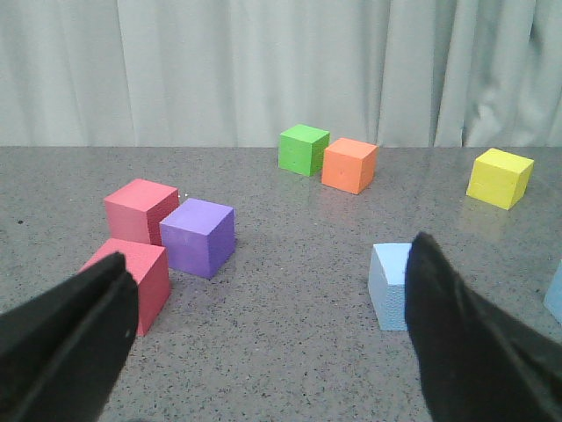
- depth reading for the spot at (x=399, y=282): 390mm
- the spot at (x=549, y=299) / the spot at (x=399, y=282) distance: 179mm
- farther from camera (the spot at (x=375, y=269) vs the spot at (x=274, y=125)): the spot at (x=274, y=125)
